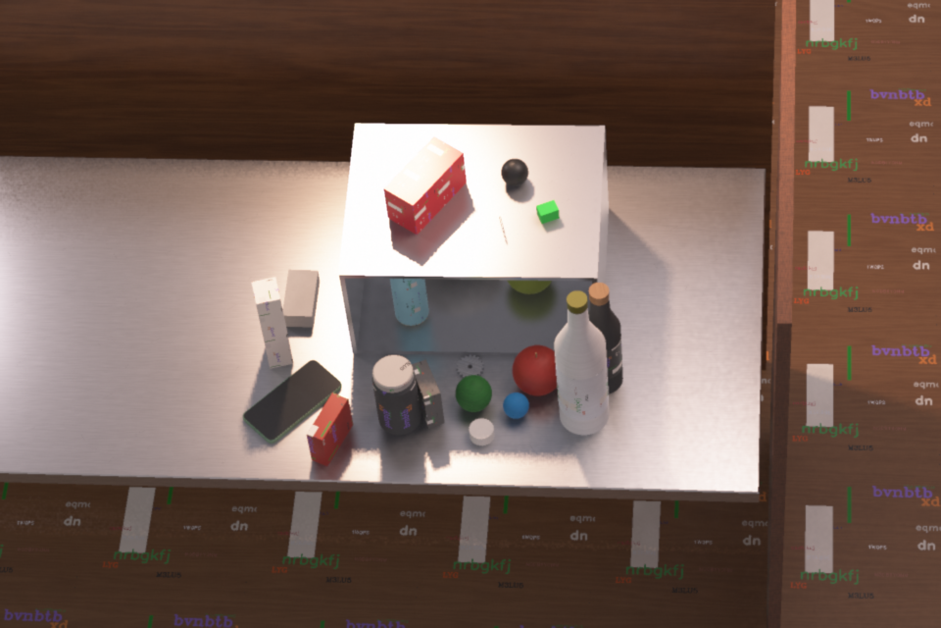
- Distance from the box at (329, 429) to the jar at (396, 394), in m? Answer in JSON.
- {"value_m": 0.12}
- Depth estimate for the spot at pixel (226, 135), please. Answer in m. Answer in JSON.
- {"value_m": 5.00}
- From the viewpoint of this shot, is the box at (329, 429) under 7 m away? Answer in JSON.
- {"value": true}
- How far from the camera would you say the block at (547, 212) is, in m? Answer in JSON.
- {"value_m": 4.42}
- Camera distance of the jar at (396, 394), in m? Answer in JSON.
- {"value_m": 4.38}
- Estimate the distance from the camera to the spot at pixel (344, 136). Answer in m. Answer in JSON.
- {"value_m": 4.98}
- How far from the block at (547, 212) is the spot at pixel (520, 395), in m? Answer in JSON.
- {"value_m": 0.28}
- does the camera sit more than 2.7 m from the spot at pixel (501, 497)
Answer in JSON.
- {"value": true}
